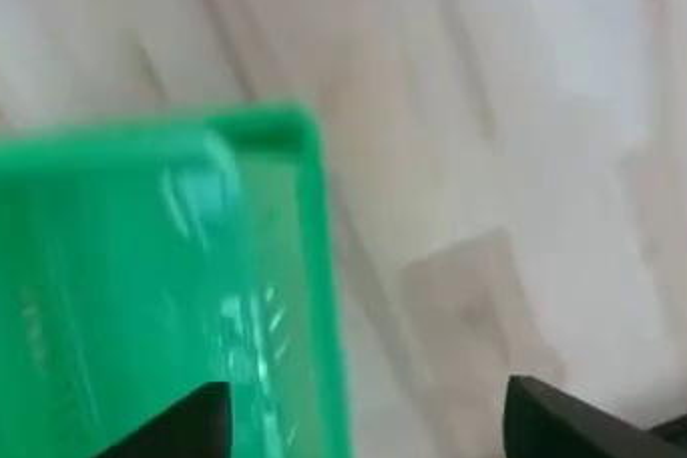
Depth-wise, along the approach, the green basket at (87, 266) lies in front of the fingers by 12.1 centimeters.
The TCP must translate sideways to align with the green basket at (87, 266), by 8.6 centimeters to the left.
